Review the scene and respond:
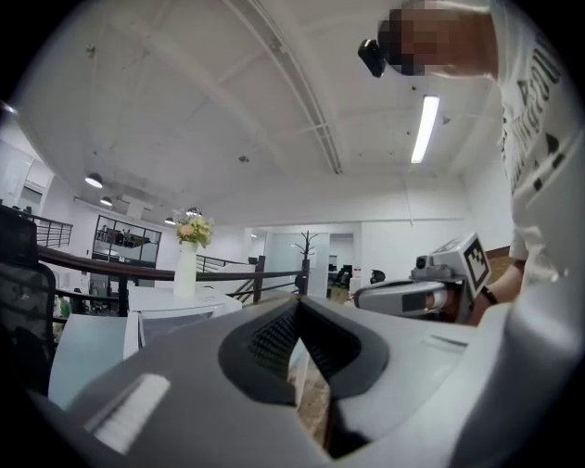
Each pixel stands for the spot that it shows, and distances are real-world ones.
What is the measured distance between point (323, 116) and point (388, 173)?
2.028 m

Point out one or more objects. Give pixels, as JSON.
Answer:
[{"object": "microwave", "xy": [171, 316]}]

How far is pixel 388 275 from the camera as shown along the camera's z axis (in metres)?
2.352

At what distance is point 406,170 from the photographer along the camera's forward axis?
95.77 inches

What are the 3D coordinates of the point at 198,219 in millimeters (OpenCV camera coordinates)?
(-381, -60, 507)

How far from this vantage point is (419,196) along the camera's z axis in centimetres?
230.4

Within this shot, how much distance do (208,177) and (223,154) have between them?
4.051 feet

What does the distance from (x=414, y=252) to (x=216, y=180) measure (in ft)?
18.105

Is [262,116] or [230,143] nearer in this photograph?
[262,116]

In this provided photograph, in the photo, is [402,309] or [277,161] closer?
[402,309]

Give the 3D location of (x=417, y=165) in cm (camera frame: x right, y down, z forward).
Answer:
(268.9, -147.6, 220.3)

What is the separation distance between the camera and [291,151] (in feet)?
9.398

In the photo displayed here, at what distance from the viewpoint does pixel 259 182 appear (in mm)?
4112

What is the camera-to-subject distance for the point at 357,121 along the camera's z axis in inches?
71.46

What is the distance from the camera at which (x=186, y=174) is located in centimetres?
346.0

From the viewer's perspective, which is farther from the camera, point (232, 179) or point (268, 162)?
point (232, 179)

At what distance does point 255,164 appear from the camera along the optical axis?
3.369 metres

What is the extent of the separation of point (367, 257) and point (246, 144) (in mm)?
3528
